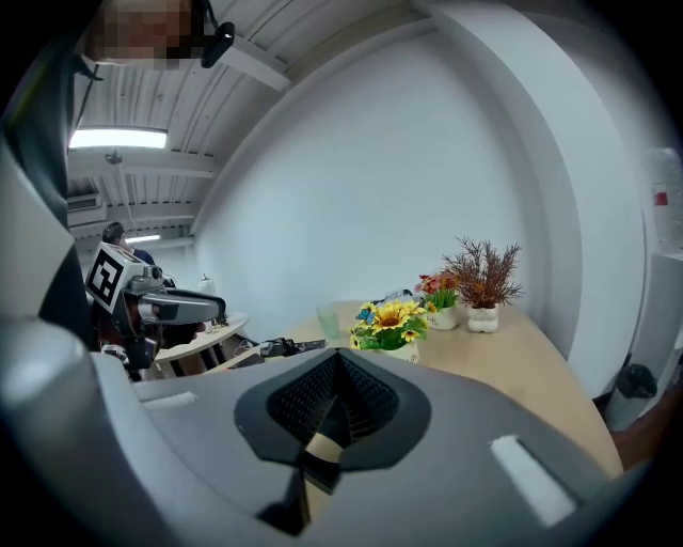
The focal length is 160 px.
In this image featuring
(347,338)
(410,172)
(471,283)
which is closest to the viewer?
(471,283)

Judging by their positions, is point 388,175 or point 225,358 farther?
point 225,358

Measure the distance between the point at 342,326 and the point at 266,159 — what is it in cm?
167.8

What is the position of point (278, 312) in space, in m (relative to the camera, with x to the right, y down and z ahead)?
(-0.703, 0.462, 1.691)

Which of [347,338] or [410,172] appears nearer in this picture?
[347,338]

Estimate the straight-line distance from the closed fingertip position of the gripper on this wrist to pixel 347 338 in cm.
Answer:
53.4

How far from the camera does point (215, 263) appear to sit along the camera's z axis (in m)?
2.526

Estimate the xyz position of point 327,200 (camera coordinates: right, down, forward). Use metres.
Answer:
(-0.101, -0.500, 1.086)

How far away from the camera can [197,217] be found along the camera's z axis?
2744 mm

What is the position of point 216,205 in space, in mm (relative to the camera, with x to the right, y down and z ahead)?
(-2028, -1056, 2121)

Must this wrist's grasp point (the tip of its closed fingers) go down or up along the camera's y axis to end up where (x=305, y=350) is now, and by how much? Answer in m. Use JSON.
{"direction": "down", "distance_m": 0.240}

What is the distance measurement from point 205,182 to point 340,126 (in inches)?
108.17

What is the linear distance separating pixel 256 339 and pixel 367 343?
250.4cm

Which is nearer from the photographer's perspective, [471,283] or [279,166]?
[471,283]

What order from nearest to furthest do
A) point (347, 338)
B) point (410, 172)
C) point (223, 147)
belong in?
point (347, 338)
point (410, 172)
point (223, 147)

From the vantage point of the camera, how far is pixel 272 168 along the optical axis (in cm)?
131.2

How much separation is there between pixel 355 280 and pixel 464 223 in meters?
0.728

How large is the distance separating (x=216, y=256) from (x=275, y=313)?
1802 mm

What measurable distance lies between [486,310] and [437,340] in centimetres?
17.2

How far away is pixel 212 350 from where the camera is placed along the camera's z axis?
3.936ft

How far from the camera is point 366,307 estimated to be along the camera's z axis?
375mm

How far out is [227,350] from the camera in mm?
2436

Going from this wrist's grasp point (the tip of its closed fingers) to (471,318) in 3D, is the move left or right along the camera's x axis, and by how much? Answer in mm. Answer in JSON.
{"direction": "right", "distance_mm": 408}

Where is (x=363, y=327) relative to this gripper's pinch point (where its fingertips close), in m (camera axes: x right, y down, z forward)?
(0.056, 0.073, 0.241)

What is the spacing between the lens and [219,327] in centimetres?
102.4

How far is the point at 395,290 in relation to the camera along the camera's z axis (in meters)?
0.945

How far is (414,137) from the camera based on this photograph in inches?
27.84
